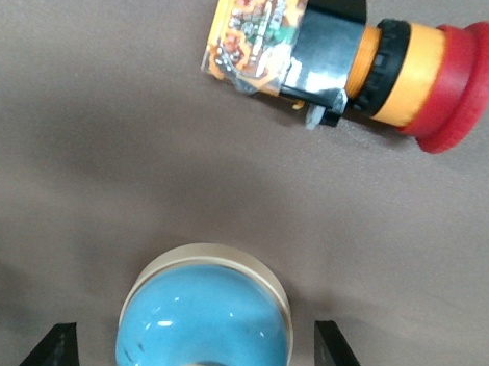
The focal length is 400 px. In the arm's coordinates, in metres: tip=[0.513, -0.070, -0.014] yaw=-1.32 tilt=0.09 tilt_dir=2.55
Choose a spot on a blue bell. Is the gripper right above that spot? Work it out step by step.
Blue bell: at (204, 348)
Spot straight below the gripper: (195, 329)
Offset right in the image ≈ 0.009 m
Offset up in the image ≈ 0.017 m, ignoring height (the point only appears below the landing spot because of the viewpoint)
Image right, in the arm's axes = (cos(yaw), sin(yaw)) = (cos(-1.32), sin(-1.32)) = (0.248, -0.969)
Image up, in the arm's axes = (-sin(yaw), cos(yaw)) = (0.969, 0.248)
Move = offset right · image right + offset up · image up = 0.009 · (0.248, -0.969) + 0.017 · (0.969, 0.248) = (0.019, -0.005) m
Goal = tip + move = (0.513, -0.070) + (0.019, -0.005) = (0.532, -0.075) m
Length of the move = √(0.019² + (-0.005)²) = 0.01965 m
Lined up (within 0.02 m)? 0.01965 < 0.02, so yes
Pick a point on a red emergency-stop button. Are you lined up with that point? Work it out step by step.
Red emergency-stop button: at (355, 68)
Spot straight below the gripper: (195, 329)
Offset right in the image ≈ 0.051 m
Offset up in the image ≈ 0.099 m
Image right, in the arm's axes = (cos(yaw), sin(yaw)) = (cos(-1.32), sin(-1.32)) = (0.248, -0.969)
Image up, in the arm's axes = (-sin(yaw), cos(yaw)) = (0.969, 0.248)
Move = offset right · image right + offset up · image up = 0.051 · (0.248, -0.969) + 0.099 · (0.969, 0.248) = (0.109, -0.025) m
Goal = tip + move = (0.513, -0.070) + (0.109, -0.025) = (0.622, -0.095) m
Length of the move = √(0.109² + (-0.025)²) = 0.112 m
Lined up (within 0.02 m)? 0.112 ≥ 0.02, so no
